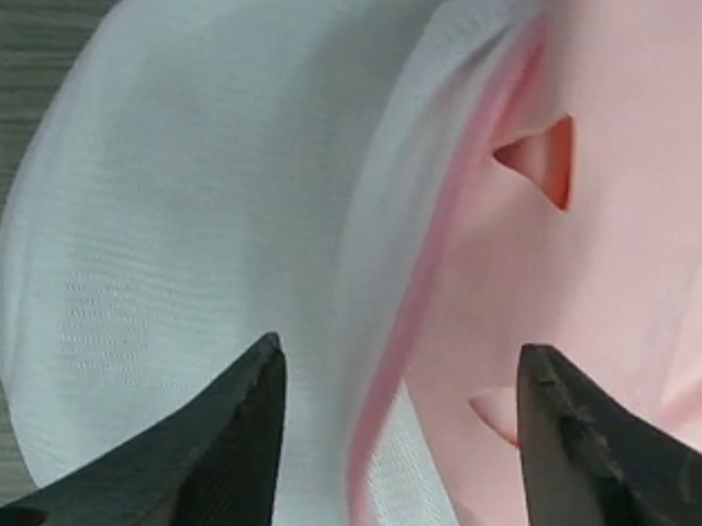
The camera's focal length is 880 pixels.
The surface at (317, 268) appears at a camera distance of 20.1 cm.
The straight-line distance between the surface at (92, 437) and the surface at (457, 393) is 9.0 cm.
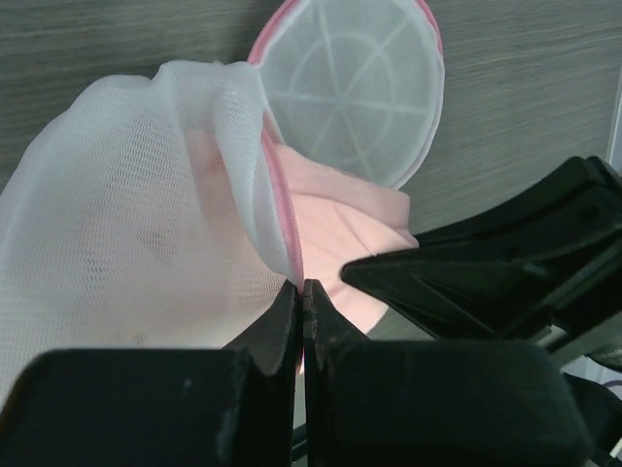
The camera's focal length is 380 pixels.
The surface at (530, 171) appears at a camera distance of 41.4 cm.
The straight-line distance between the surface at (601, 328) and the surface at (539, 113) is 31.8 cm.
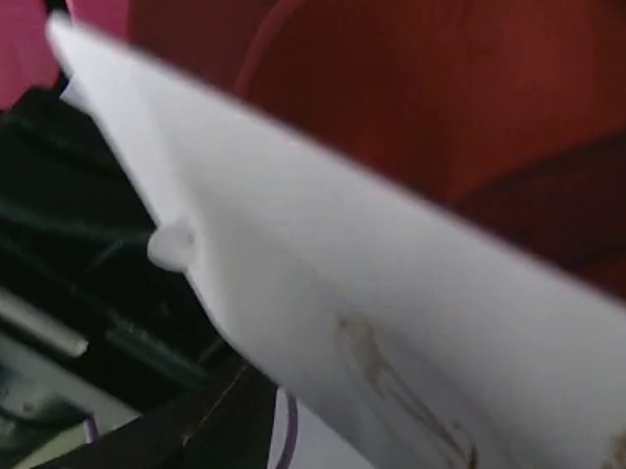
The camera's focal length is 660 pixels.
The surface at (474, 41) appears at a camera distance of 12.4 cm.
The straight-line distance between the surface at (474, 41) and the surface at (455, 0) is 0.8 cm.
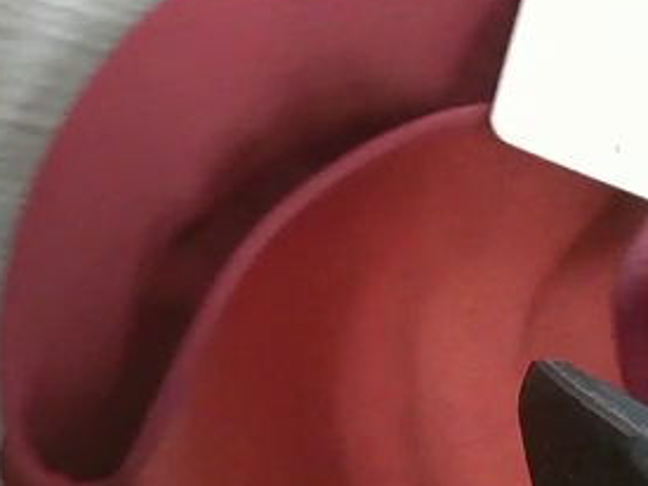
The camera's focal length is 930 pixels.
The surface at (481, 241) appears at a camera distance of 17.9 cm.
The straight-line distance between the surface at (453, 347) and the surface at (168, 277) is 5.8 cm.
